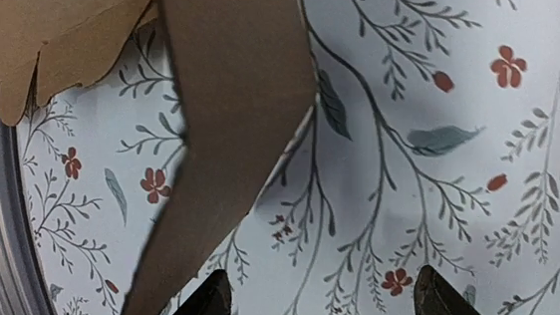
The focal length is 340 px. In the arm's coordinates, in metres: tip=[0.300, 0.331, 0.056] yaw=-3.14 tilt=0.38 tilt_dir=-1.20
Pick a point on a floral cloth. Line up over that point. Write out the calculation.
Floral cloth: at (463, 145)
Spot straight below the gripper: (336, 225)
Error right in the image ≈ 0.053 m
Error up in the image ≈ 0.035 m
Image right, in the arm's axes = (cos(yaw), sin(yaw)) = (cos(-3.14), sin(-3.14)) = (-1.000, -0.002)
Image up, in the arm's axes = (-sin(yaw), cos(yaw)) = (0.002, -1.000)
Move = error right × image right + error up × image up = 0.053 × (-1.000, -0.002) + 0.035 × (0.002, -1.000) = (-0.053, -0.035) m
New position = tip + move = (0.300, 0.331) + (-0.053, -0.035) = (0.247, 0.296) m
Distance to move = √((-0.053)² + (-0.035)²) = 0.064 m
Already lined up (within 0.02 m)? 0.064 ≥ 0.02, so no
